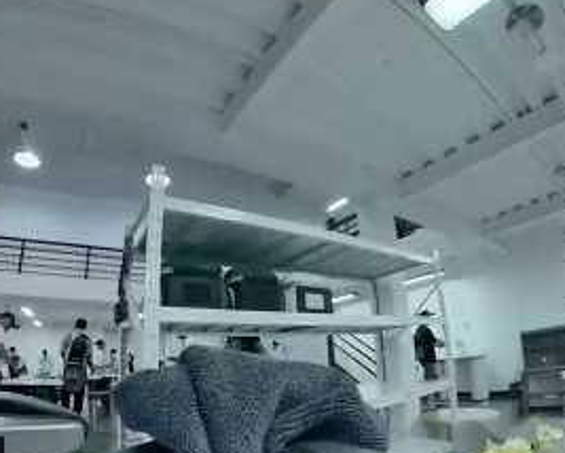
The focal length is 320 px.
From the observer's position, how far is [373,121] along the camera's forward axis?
2.489 meters

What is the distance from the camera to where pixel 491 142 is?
8.379ft

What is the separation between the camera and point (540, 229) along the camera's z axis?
4.512m

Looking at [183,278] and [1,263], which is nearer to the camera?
[183,278]

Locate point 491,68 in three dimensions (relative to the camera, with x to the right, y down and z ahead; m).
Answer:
(1.437, -1.109, 1.970)

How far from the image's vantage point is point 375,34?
176.4 centimetres

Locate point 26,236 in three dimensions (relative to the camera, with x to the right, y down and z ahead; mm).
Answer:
(-5561, 32, 5742)

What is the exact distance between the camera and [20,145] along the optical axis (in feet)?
15.593

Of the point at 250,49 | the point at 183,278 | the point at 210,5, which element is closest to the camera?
the point at 183,278

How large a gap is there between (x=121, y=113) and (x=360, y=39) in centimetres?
155.3

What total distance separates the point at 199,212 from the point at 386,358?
1.975 meters

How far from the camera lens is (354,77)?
2.062 m

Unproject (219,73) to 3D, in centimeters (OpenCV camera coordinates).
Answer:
(-37.7, -96.9, 192.4)

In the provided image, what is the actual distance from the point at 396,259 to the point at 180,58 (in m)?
1.866

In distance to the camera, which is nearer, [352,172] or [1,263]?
[352,172]

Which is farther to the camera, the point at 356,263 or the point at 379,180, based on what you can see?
the point at 379,180

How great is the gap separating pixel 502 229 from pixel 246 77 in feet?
13.313

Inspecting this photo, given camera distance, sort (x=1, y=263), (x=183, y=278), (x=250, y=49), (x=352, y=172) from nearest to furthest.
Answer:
1. (x=183, y=278)
2. (x=250, y=49)
3. (x=352, y=172)
4. (x=1, y=263)

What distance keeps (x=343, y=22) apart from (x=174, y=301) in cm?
170.0

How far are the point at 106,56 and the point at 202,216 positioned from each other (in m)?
1.251

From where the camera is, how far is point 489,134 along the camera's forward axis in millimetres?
2576

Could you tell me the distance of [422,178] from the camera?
3.080m

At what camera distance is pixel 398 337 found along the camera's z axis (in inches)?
93.32
